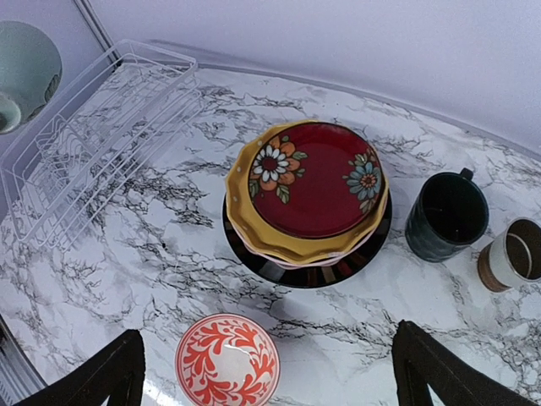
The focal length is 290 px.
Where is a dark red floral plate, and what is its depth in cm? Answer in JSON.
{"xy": [314, 183], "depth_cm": 34.4}
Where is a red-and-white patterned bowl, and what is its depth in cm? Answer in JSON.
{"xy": [226, 359], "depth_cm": 30.8}
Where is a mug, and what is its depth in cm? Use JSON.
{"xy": [448, 219], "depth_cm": 33.6}
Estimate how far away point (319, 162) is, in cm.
35.5
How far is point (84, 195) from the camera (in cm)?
49.4
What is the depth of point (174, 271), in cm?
38.9
